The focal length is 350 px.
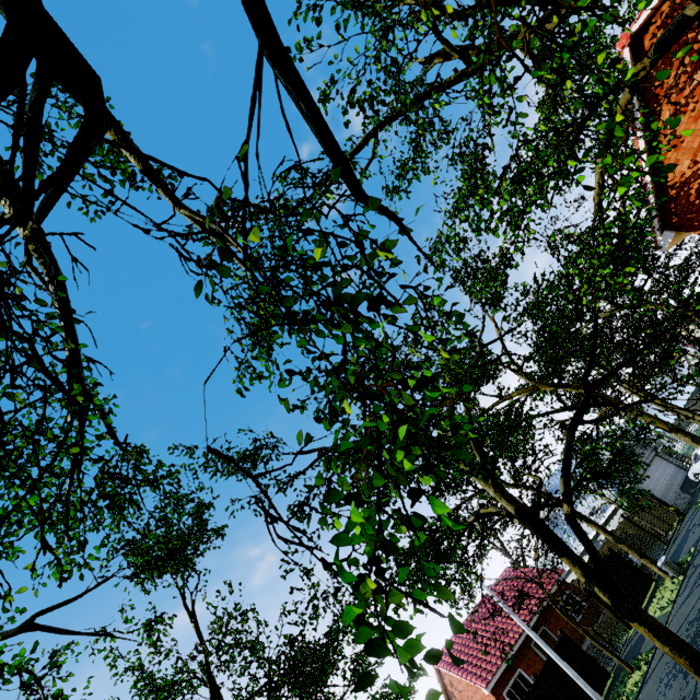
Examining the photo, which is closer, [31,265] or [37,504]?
[31,265]

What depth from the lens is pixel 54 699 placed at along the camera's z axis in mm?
5371

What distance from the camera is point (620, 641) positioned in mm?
19344

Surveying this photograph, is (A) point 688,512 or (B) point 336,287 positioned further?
(A) point 688,512

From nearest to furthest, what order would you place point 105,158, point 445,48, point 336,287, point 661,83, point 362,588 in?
point 336,287 < point 362,588 < point 105,158 < point 445,48 < point 661,83

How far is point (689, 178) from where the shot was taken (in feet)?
35.5

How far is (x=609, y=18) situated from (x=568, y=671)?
74.4 ft

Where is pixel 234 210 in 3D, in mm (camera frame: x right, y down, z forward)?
(-679, -821, 2061)

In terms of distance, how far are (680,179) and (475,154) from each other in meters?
6.54

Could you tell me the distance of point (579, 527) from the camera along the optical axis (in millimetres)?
8789

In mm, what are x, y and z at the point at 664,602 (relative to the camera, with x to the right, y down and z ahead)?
(15905, 12752, 17703)

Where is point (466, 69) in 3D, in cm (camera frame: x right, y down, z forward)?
(266, -641, 800)

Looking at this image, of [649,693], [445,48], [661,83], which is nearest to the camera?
[445,48]

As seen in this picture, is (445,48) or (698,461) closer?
(445,48)

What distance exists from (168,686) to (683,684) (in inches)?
701

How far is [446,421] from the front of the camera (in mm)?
4066

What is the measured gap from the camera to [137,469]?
9.58m

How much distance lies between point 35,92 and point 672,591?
29.3 meters

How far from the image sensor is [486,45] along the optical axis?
620 centimetres

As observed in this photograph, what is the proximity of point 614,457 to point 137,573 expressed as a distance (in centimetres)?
1508

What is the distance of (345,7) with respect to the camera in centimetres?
591

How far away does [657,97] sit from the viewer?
10727mm

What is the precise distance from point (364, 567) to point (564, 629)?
101 ft
